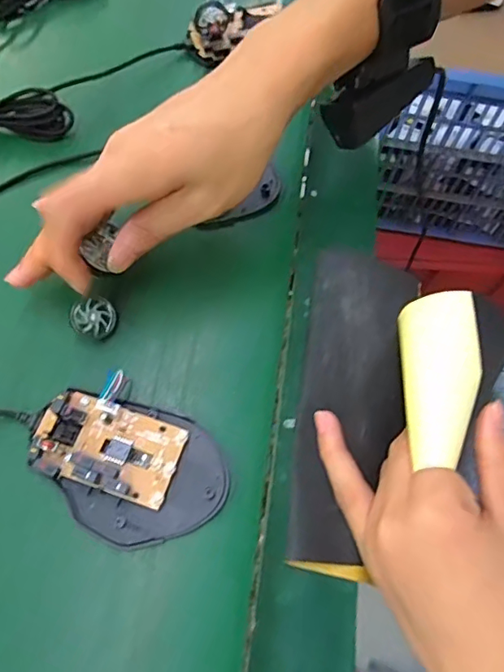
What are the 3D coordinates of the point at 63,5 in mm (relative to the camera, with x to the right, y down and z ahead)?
(-160, -277, 439)

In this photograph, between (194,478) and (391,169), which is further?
(391,169)

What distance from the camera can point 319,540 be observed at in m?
0.26

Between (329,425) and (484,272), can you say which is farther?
(484,272)

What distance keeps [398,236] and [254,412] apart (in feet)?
2.17

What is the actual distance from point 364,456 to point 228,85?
8.03 inches

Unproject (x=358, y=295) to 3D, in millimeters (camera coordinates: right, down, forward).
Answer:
(66, -25, 326)

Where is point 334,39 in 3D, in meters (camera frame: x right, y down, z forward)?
(0.041, -0.147, 0.263)

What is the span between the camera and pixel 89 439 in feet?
0.91

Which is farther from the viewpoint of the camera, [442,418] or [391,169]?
[391,169]

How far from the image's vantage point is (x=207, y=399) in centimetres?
29.6

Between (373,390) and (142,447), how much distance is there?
13.6cm

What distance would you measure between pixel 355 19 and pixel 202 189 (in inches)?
4.41

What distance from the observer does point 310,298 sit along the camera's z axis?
0.32 metres

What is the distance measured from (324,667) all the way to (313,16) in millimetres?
323

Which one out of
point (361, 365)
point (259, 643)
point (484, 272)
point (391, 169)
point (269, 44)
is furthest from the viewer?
point (484, 272)

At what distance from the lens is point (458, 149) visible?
0.74 m

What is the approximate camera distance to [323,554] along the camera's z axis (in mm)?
261

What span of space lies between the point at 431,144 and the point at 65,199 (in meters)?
0.61

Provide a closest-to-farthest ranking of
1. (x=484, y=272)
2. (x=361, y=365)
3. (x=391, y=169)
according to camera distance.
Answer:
(x=361, y=365)
(x=391, y=169)
(x=484, y=272)

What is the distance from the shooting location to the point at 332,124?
32.7 cm

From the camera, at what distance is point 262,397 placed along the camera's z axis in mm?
305

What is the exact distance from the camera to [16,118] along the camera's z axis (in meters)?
0.36
